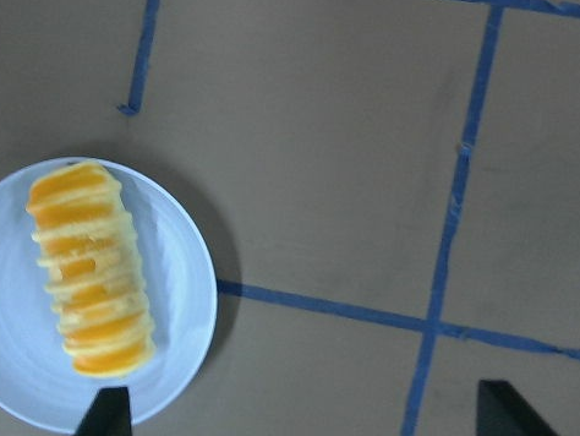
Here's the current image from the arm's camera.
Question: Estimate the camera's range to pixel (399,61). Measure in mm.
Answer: 411 mm

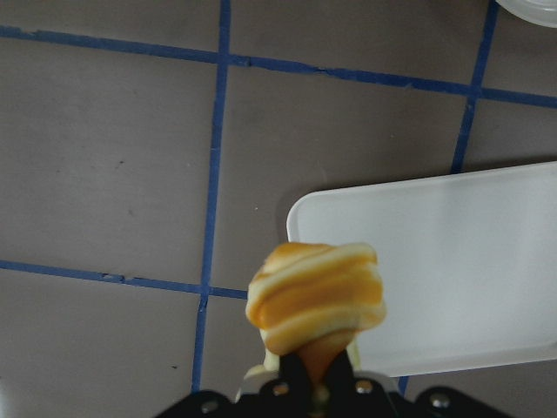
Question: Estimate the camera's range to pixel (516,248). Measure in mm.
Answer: 416 mm

